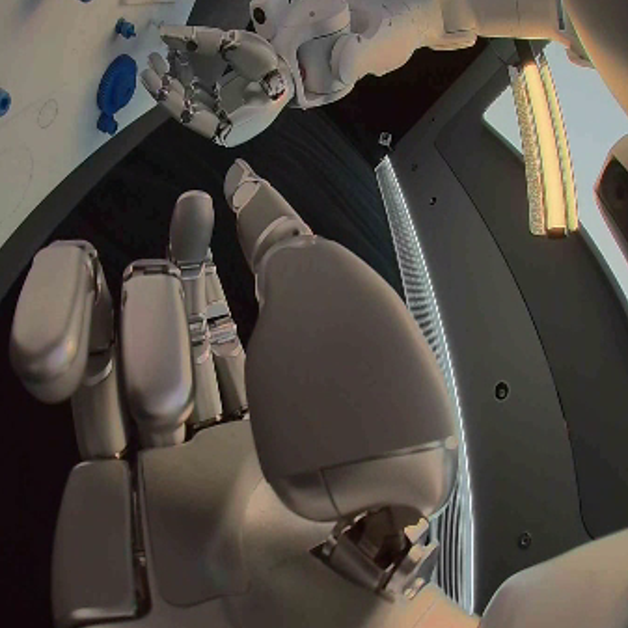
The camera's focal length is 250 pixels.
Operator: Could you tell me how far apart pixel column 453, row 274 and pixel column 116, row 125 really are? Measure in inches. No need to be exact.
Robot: Close to 73 in.
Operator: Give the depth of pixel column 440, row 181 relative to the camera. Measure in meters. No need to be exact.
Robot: Estimated at 1.98 m.
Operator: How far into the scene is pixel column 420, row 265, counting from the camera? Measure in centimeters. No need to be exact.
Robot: The depth is 190 cm.
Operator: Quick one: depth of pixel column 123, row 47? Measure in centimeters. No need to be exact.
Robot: Its depth is about 15 cm.
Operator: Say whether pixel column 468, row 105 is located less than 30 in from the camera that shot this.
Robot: No
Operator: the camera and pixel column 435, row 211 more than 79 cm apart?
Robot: Yes
